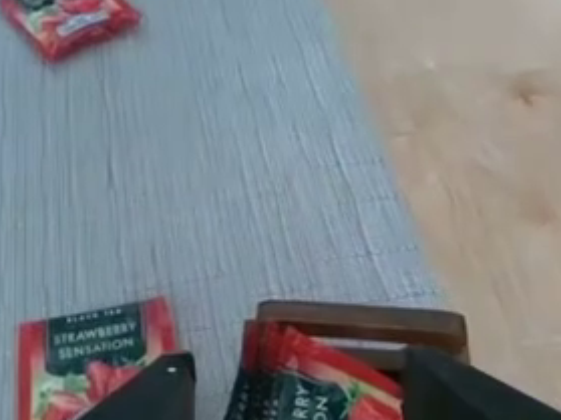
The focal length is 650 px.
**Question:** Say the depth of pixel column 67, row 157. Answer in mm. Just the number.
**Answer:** 329

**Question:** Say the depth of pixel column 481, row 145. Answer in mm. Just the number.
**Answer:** 351

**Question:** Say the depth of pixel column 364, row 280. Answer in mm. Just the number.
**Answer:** 297

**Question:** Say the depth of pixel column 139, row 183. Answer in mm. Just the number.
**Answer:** 322

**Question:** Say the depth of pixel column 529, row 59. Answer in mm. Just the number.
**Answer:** 395

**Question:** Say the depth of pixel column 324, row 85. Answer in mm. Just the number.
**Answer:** 372

